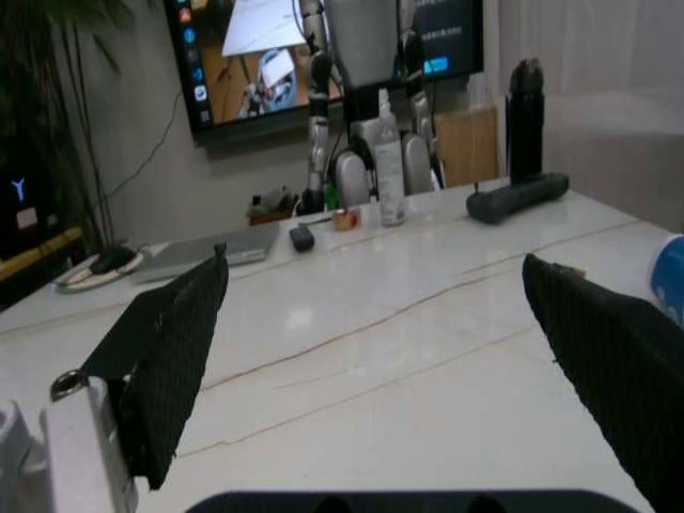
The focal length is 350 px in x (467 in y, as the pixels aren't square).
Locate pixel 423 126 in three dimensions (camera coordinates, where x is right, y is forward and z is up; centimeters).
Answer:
(28.4, 112.7, 32.2)

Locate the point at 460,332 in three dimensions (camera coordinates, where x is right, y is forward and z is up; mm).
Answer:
(153, 426, -69)

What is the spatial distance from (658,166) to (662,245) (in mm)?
912

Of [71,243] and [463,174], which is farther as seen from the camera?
[463,174]

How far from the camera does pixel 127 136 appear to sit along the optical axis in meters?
2.509

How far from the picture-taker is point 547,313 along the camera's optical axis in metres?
0.105

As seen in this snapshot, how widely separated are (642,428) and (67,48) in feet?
9.713

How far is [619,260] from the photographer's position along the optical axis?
1.610ft

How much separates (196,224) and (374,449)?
104.10 inches

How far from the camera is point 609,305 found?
8.3cm

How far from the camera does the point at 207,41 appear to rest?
7.398ft

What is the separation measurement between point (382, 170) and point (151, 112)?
2323 mm

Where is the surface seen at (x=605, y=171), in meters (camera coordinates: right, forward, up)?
(1.075, 1.362, 0.259)

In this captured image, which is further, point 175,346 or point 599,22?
point 599,22

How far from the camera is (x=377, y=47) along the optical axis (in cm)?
99.8

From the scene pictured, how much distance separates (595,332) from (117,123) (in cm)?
300.7

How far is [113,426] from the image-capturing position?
68mm

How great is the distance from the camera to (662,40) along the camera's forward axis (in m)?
1.099

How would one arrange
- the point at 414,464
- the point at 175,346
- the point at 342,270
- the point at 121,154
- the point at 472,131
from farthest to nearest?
the point at 121,154
the point at 472,131
the point at 342,270
the point at 414,464
the point at 175,346

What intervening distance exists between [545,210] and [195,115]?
2284 mm

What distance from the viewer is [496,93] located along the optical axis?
214.4 cm

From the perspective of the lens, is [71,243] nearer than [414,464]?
No

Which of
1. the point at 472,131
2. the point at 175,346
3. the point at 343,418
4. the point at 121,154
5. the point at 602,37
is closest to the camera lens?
the point at 175,346
